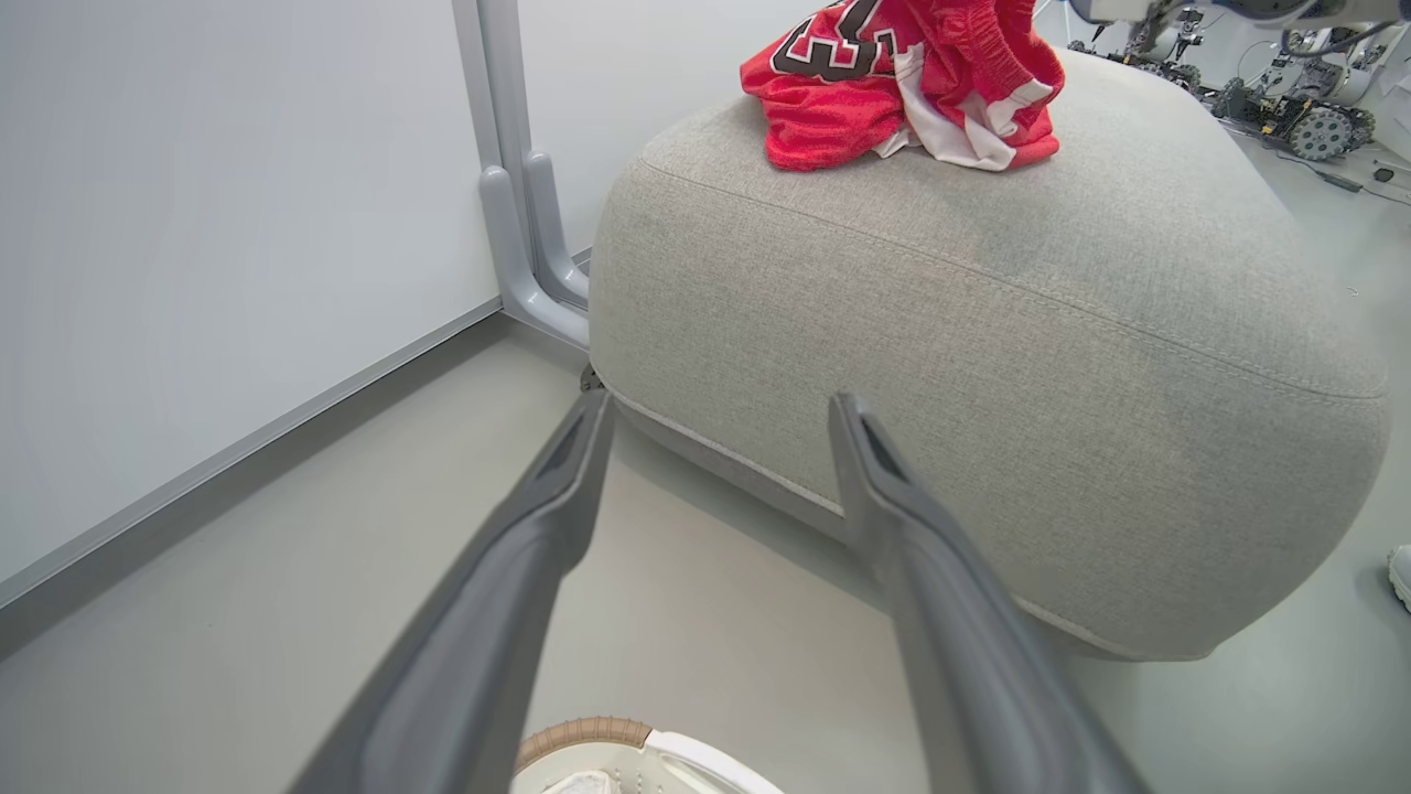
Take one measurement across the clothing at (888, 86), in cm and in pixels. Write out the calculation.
Real size ~ 21.3 cm
Opposite edges: (742, 86), (1064, 86)
Apparent size = 1064 - 742 = 322 px
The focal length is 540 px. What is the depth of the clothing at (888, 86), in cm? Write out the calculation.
Distance = focal length * real size / apparent size = 540 * 21.3 / 322 = 35.7 cm
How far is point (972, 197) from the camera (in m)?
0.352
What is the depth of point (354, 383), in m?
0.560
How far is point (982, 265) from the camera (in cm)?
32.4
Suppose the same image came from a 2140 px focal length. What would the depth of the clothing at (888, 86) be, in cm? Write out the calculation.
Distance = focal length * real size / apparent size = 2140 * 21.3 / 322 = 141.6 cm
